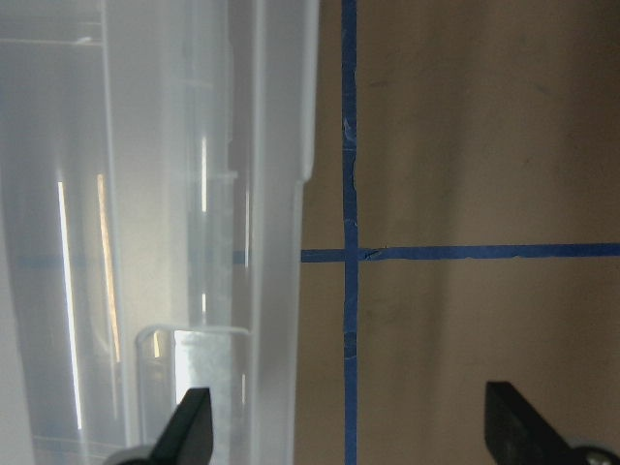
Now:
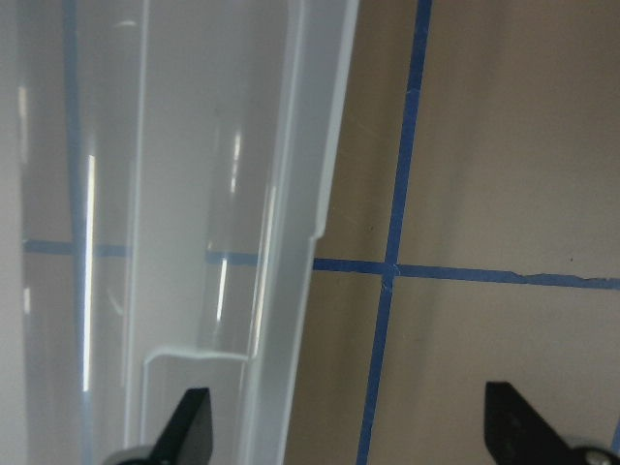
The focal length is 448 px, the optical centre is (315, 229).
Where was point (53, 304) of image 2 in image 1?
[324, 313]
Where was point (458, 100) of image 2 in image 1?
out of view
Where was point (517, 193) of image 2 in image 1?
out of view
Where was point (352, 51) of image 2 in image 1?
out of view
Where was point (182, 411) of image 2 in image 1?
on the gripper
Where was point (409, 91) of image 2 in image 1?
out of view
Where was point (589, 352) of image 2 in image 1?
out of view
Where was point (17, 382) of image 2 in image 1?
[286, 394]
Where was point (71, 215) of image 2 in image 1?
[344, 220]
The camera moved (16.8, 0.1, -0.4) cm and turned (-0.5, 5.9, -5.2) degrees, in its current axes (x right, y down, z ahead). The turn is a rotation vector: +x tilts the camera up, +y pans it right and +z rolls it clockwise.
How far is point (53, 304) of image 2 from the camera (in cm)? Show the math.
Match in image 1: (324, 313)
Lens distortion: small
Without the rotation = (324, 313) rotated by (0.5, -5.9, 5.2) degrees = (270, 308)
Disparity in x = 270 - 53 = 217 px
Pixels from centre = 270 - 315 = -45 px
Depth = (focal length · move right - pixels from centre · move ahead) / disparity = (448 · 16.8 - (-45) · (-0.4)) / 217 = (7526.4 - 18) / 217 = 7508.4 / 217 = 34.6 cm
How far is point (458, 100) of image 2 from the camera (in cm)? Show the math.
Match in image 1: out of view, so can't triangulate
Depth by eye ≈ 32.8 cm
